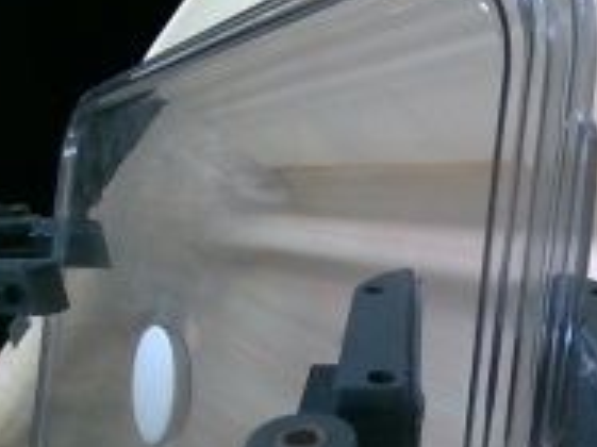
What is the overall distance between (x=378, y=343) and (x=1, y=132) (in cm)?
126.9

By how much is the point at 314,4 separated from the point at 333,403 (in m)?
0.134

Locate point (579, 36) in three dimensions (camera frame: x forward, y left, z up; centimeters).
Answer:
(9.2, -3.8, 2.6)

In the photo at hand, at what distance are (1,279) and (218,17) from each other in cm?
15.7

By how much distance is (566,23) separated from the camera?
0.306ft

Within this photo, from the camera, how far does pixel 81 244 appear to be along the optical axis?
1.104 feet

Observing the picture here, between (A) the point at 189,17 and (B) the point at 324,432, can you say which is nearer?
(B) the point at 324,432

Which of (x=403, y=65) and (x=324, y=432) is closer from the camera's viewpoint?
(x=324, y=432)

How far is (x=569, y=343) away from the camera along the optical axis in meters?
0.088

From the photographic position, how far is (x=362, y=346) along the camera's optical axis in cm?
8.5

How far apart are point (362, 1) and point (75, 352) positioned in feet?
0.750

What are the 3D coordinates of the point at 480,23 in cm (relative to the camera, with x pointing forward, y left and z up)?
(15.6, -4.1, 4.5)

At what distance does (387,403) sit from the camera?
0.243 ft

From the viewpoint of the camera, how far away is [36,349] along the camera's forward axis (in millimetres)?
516

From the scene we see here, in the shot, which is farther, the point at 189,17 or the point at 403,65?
the point at 189,17

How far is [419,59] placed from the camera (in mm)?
186

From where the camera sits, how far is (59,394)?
1.118ft
